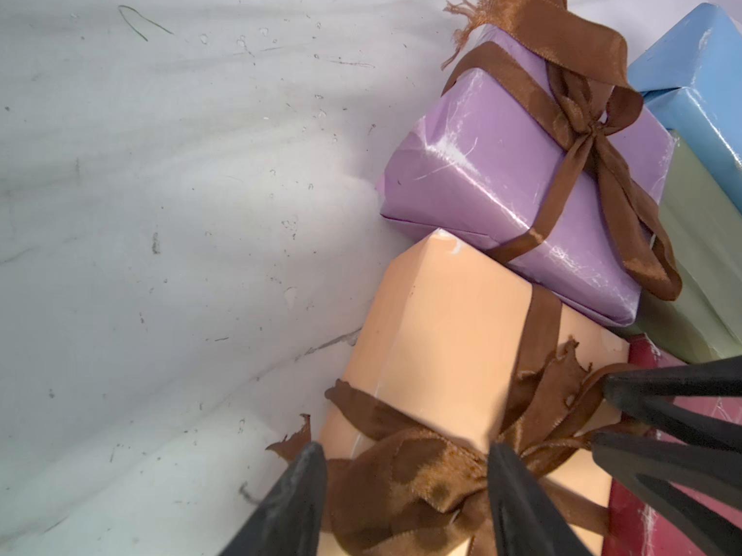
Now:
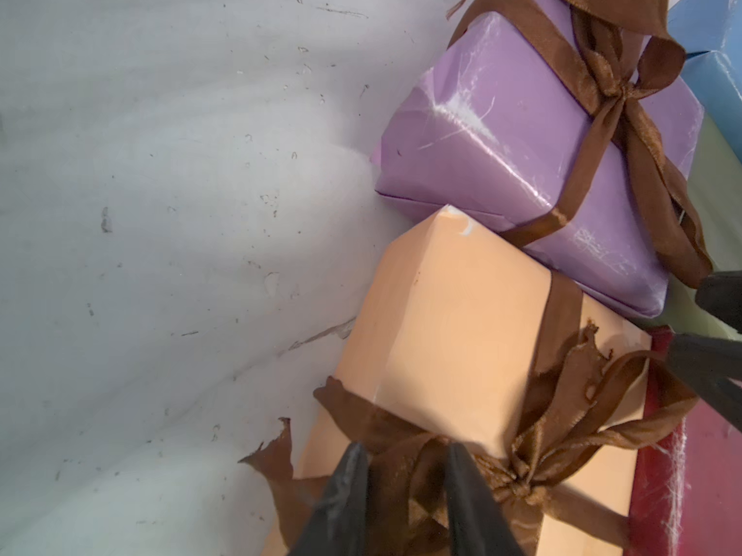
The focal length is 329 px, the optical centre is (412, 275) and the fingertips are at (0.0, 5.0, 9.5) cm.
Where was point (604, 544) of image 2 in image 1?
[584, 531]
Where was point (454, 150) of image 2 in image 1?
[444, 181]
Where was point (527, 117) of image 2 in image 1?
[506, 153]
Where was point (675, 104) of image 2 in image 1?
[645, 137]
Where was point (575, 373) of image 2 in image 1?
[555, 382]
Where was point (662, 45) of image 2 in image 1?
[624, 91]
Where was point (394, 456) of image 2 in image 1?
[390, 443]
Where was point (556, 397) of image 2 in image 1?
[535, 400]
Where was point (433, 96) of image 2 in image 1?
[425, 138]
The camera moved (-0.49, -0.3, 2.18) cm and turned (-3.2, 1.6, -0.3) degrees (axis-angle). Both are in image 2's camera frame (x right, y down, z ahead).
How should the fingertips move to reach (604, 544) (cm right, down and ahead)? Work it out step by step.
Same point in image 1: (584, 531)
Lens distortion: small
Corrected for the turn = (584, 531) rotated by (3.2, -1.6, 0.3) degrees = (565, 500)
Disparity in y = 500 - 544 = -44 px
Pixels from centre = 500 - 275 = 225 px
Depth = (focal length * move down - pixels from centre * move ahead) / disparity = (329 * (-0.3) - 225 * 2.18) / (-44) = (-98.7 - 490.5) / (-44) = -589.2 / (-44) = 13.4 cm
Right of the camera: about 7.9 cm
Down from the camera: about 10.3 cm
From the fingertips = (right, down, depth) - fingertips = (7.9, 10.3, 13.4) - (0.0, 5.0, 9.5) = (7.9, 5.3, 3.9) cm
Would the fingertips close on that exact spot? no
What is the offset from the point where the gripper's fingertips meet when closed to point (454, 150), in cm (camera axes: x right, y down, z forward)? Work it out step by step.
Same point in image 1: (444, 181)
Lens distortion: small
Corrected for the turn = (444, 181) rotated by (3.2, -1.6, 0.3) degrees = (436, 161)
Disparity in x = 436 - 454 = -18 px
Pixels from centre = 436 - 412 = 24 px
Depth = (focal length * move right - pixels from centre * move ahead) / disparity = (329 * (-0.49) - 24 * 2.18) / (-18) = (-161.21 - 52.32) / (-18) = -213.53 / (-18) = 11.9 cm
Right of the camera: about 1.5 cm
Down from the camera: about -4.2 cm
From the fingertips = (right, down, depth) - fingertips = (1.5, -4.2, 11.9) - (0.0, 5.0, 9.5) = (1.5, -9.2, 2.4) cm
Would the fingertips close on that exact spot? no
